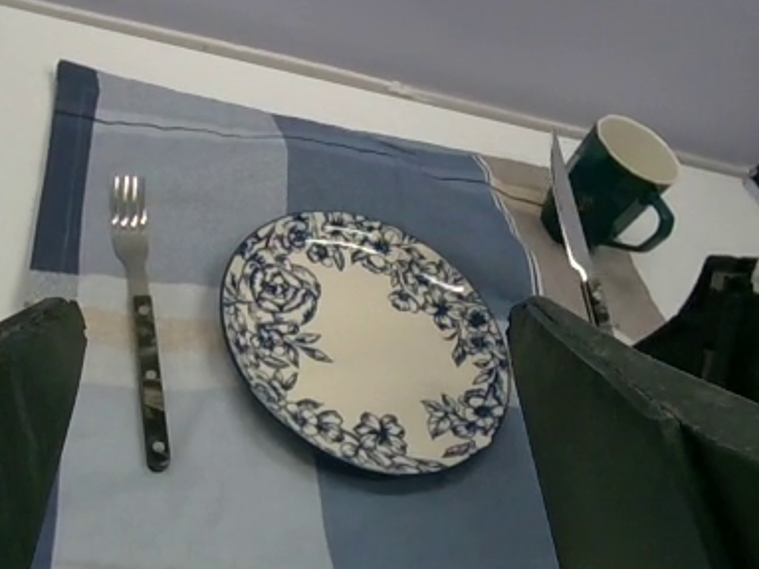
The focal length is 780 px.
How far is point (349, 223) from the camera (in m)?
0.605
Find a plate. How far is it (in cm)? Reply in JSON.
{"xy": [363, 340], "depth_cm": 54.5}
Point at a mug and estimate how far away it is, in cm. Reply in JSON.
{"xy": [623, 163], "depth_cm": 64.0}
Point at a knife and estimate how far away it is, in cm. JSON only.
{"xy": [565, 203], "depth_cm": 66.8}
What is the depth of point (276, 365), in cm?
50.3
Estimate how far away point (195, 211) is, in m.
0.569
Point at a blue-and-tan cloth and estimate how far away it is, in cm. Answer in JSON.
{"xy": [252, 514], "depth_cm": 43.4}
